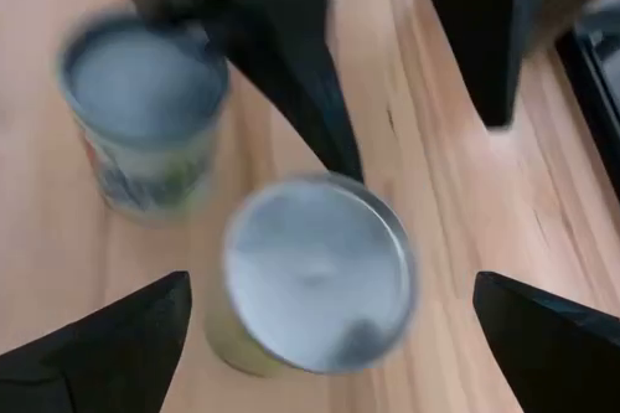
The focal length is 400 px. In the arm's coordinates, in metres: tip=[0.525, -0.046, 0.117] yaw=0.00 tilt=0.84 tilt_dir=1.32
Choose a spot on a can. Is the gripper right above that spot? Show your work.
Can: at (145, 77)
Going straight down, the gripper lands at: (312, 305)
Error right in the picture ≈ -0.066 m
Error up in the picture ≈ 0.090 m
Picture right, in the arm's axes = (cos(yaw), sin(yaw)) = (cos(0.00), sin(0.00)) = (1.000, 0.000)
Picture up, in the arm's axes = (-sin(yaw), cos(yaw)) = (0.000, 1.000)
Move = error right × picture right + error up × picture up = -0.066 × (1.000, 0.000) + 0.090 × (0.000, 1.000) = (-0.066, 0.090) m
New position = tip + move = (0.525, -0.046) + (-0.066, 0.090) = (0.459, 0.044) m
Length of the move = √((-0.066)² + 0.090²) = 0.112 m
Lined up (within 0.02 m)? 0.112 ≥ 0.02, so no
